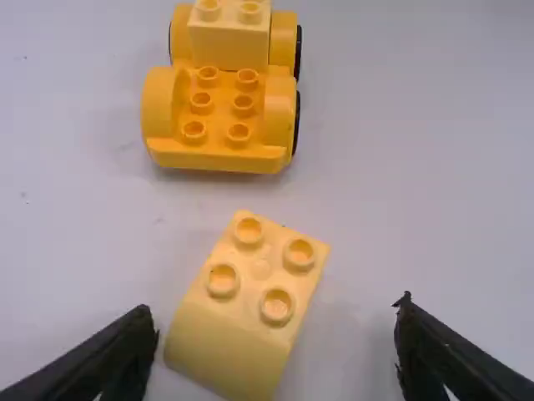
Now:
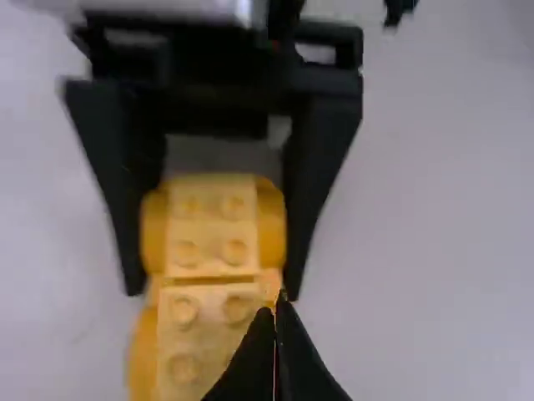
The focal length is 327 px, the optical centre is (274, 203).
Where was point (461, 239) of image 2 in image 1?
[483, 91]
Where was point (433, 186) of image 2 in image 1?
[451, 56]
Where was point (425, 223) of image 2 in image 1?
[446, 79]
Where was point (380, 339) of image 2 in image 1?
[415, 156]
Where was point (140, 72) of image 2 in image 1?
out of view
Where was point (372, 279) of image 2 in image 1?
[401, 114]
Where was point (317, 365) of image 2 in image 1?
on the gripper
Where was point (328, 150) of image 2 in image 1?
moved
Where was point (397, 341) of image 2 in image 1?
[432, 158]
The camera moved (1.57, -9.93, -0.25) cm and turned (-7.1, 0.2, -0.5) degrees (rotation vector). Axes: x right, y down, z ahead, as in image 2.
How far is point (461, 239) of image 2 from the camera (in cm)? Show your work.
In image 1: (483, 91)
Lens distortion: small
Corrected for the turn = (483, 91) rotated by (7.1, -0.2, 0.5) degrees = (493, 46)
Parallax in y = 46 - 239 = -193 px
Pixels from centre = 46 - 203 = -157 px
Depth = (focal length · move down - pixels from centre · move ahead) / parallax = (327 · (-9.93) - (-157) · (-0.25)) / (-193) = (-3247.11 - 39.25) / (-193) = -3286.36 / (-193) = 17.0 cm
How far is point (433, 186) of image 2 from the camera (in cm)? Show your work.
In image 1: (451, 56)
Lens distortion: small
Corrected for the turn = (451, 56) rotated by (7.1, -0.2, 0.5) degrees = (463, 6)
Parallax in y = 6 - 186 = -180 px
Pixels from centre = 6 - 203 = -197 px
Depth = (focal length · move down - pixels from centre · move ahead) / parallax = (327 · (-9.93) - (-197) · (-0.25)) / (-180) = (-3247.11 - 49.25) / (-180) = -3296.36 / (-180) = 18.3 cm
